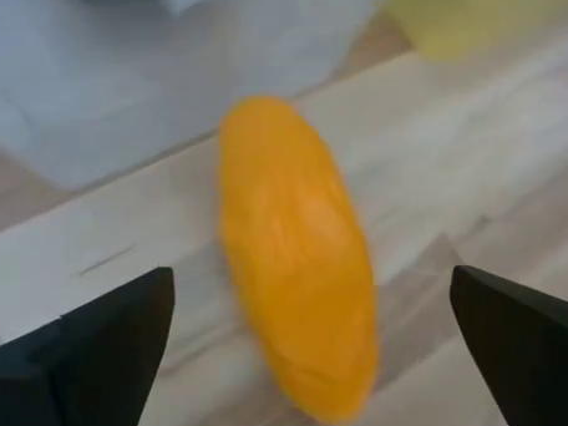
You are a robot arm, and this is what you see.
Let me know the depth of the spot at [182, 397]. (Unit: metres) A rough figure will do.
0.16 metres.

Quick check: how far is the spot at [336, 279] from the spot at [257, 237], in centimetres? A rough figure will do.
I get 3 centimetres.

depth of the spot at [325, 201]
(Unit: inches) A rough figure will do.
Roughly 5 inches from the viewpoint.

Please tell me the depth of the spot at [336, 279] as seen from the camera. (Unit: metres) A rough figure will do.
Maybe 0.14 metres.

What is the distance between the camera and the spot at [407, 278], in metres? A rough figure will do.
Its depth is about 0.19 metres.

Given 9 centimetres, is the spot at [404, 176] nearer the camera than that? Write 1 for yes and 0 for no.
0

